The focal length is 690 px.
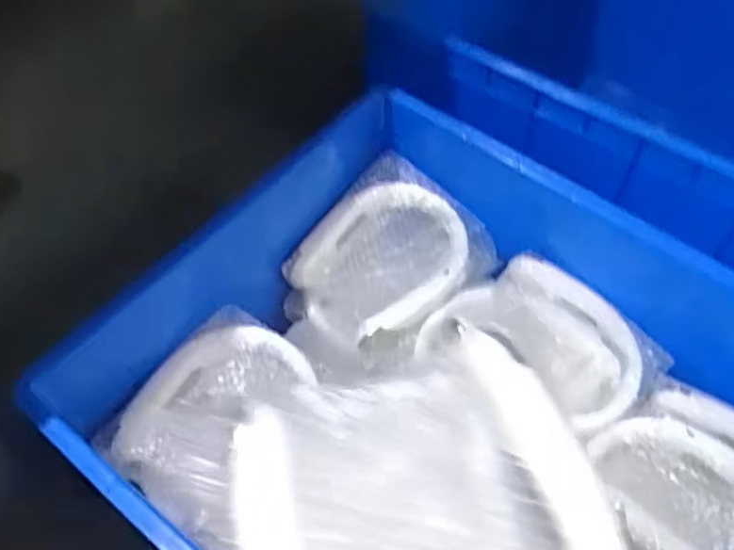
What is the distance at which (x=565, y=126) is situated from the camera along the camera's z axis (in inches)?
35.59

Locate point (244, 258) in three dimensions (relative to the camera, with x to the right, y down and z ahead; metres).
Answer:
(-0.135, -0.018, 0.768)

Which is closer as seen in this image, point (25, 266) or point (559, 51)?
point (25, 266)

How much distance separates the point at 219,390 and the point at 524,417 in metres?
0.44

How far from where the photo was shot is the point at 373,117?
836 mm

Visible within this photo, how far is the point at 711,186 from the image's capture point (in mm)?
801

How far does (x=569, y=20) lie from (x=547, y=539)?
137.3 centimetres

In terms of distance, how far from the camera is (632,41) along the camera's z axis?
1509 mm

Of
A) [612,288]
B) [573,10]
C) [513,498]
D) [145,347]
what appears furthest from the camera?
[573,10]

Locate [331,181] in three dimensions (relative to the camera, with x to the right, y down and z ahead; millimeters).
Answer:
(-45, -119, 880)

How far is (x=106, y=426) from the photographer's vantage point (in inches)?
28.35

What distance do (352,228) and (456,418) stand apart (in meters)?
0.53

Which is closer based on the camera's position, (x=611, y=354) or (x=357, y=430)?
(x=357, y=430)

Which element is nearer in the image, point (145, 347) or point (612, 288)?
point (145, 347)

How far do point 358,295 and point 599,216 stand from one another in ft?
0.98

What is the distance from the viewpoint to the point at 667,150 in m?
0.82

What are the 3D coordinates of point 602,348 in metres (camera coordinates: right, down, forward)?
(0.265, 0.083, 0.774)

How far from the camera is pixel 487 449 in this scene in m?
0.36

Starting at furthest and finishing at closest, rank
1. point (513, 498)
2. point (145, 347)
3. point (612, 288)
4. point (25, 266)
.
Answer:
1. point (25, 266)
2. point (612, 288)
3. point (145, 347)
4. point (513, 498)

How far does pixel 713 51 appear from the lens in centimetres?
140.7

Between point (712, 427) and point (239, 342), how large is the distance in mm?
518

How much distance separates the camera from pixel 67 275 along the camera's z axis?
1217mm

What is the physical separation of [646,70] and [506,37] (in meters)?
0.32
